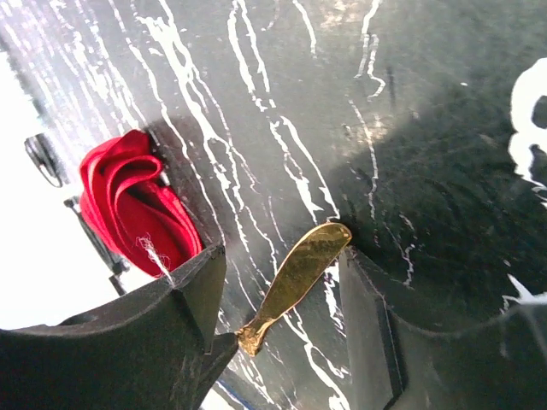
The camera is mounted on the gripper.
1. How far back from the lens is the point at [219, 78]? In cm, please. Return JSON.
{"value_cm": 15.9}
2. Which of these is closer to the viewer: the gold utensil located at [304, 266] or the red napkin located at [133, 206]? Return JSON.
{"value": "gold utensil"}
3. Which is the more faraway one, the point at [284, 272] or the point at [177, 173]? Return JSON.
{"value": "point at [177, 173]"}
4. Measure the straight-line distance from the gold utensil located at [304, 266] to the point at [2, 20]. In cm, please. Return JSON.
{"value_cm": 44.4}
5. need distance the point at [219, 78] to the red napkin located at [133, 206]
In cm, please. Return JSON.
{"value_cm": 15.0}
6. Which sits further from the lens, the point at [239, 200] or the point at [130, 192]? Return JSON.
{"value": "point at [130, 192]"}
